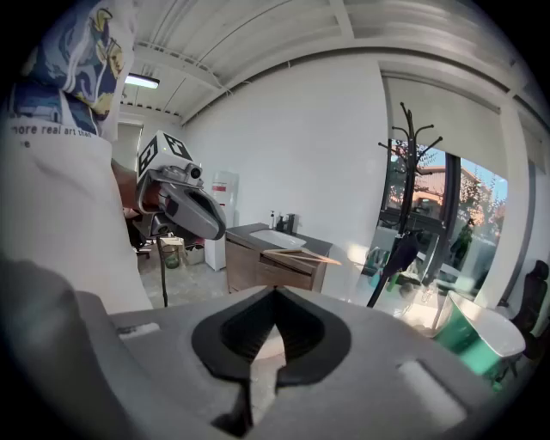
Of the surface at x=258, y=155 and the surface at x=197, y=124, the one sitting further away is the surface at x=197, y=124.
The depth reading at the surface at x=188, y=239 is 0.20 m.
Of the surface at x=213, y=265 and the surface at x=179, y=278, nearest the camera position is the surface at x=179, y=278.
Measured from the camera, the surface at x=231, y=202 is 1.54 m away.
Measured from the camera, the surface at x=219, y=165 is 1.67 m away.
